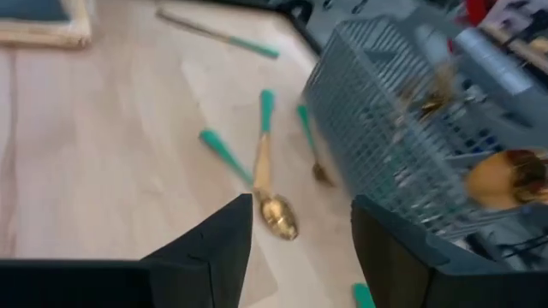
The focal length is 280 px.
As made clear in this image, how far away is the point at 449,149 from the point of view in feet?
1.04

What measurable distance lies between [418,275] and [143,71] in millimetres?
410

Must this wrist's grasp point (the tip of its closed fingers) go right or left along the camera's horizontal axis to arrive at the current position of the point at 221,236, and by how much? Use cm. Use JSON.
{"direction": "left", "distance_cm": 2.4}

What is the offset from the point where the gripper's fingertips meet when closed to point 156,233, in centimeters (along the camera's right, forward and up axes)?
(-12.0, 14.2, -5.3)

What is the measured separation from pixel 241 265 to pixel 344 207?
0.946 feet

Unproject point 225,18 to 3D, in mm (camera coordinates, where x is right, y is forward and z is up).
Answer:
(-102, 564, 282)

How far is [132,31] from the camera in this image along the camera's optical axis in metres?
0.43

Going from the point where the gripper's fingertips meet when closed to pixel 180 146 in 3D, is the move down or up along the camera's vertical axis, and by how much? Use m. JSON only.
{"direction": "up", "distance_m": 0.029}

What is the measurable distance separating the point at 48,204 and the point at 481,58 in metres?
0.45

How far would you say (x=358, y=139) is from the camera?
35.1 cm

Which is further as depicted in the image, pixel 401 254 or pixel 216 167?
pixel 216 167

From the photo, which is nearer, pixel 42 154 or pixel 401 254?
pixel 401 254

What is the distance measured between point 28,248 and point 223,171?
17.9 centimetres

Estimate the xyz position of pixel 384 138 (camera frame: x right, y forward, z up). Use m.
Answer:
(0.123, 0.311, 0.019)

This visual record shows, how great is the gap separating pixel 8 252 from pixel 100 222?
60 millimetres

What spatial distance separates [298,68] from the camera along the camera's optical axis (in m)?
0.55

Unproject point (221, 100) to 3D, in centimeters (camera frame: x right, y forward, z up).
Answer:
(-7.9, 40.1, 8.0)

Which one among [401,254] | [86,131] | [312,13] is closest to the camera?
[401,254]

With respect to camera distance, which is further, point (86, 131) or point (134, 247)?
point (86, 131)

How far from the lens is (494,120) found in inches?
11.32

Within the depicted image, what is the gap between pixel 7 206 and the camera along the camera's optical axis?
0.22 metres

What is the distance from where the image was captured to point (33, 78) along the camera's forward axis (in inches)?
12.16

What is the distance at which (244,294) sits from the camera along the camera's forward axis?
0.800ft

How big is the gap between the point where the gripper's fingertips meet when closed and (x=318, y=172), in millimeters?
271

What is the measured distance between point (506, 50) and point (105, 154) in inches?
106.85

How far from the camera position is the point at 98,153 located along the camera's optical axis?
11.06 inches

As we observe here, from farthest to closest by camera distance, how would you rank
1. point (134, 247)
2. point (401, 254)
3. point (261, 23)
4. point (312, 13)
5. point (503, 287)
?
1. point (312, 13)
2. point (261, 23)
3. point (134, 247)
4. point (401, 254)
5. point (503, 287)
